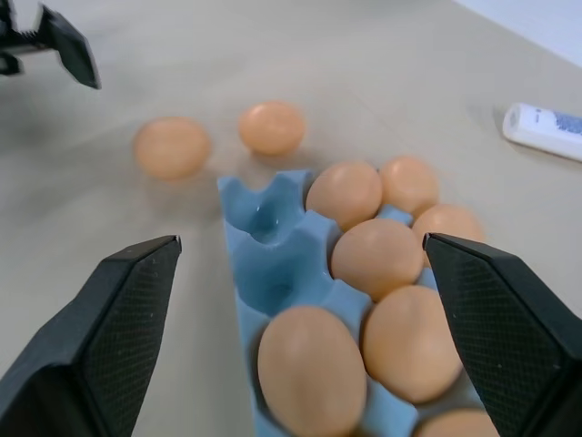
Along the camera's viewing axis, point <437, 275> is 9.8 centimeters out.
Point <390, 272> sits 16.2 centimeters from the camera.
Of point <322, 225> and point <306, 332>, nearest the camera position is point <306, 332>.
